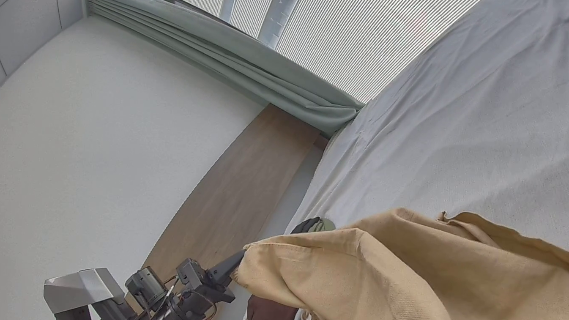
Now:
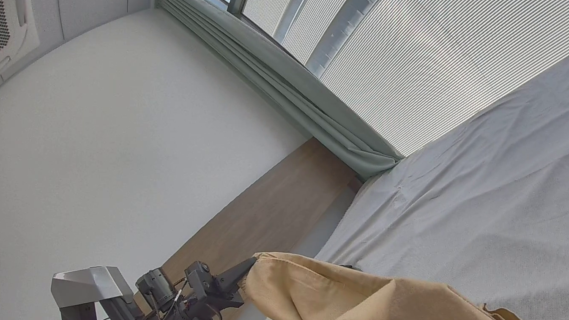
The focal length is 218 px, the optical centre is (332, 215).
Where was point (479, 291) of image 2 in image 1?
[437, 205]
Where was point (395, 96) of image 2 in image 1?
[343, 44]
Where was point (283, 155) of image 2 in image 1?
[243, 127]
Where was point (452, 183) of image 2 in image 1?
[407, 113]
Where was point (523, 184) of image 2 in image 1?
[475, 93]
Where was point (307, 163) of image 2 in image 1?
[268, 130]
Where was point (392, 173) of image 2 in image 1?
[354, 123]
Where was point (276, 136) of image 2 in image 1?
[233, 110]
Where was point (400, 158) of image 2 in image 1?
[361, 106]
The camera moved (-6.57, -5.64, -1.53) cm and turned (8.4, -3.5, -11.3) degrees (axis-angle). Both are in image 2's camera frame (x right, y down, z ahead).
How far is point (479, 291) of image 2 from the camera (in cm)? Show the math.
In image 1: (437, 205)
Lens distortion: too large to triangulate
Depth ≈ 27.8 cm
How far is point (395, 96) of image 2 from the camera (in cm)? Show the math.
In image 1: (343, 44)
Lens distortion: too large to triangulate
Depth ≈ 109.5 cm
